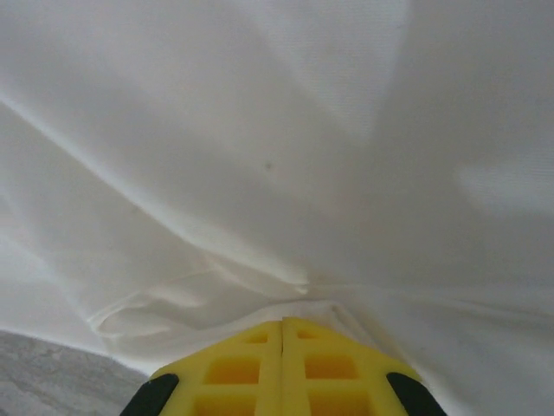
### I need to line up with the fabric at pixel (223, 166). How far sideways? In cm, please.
Left: 1.7 centimeters

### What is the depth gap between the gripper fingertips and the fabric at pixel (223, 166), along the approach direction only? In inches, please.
Approx. 1.1 inches

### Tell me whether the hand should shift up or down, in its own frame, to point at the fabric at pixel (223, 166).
Up

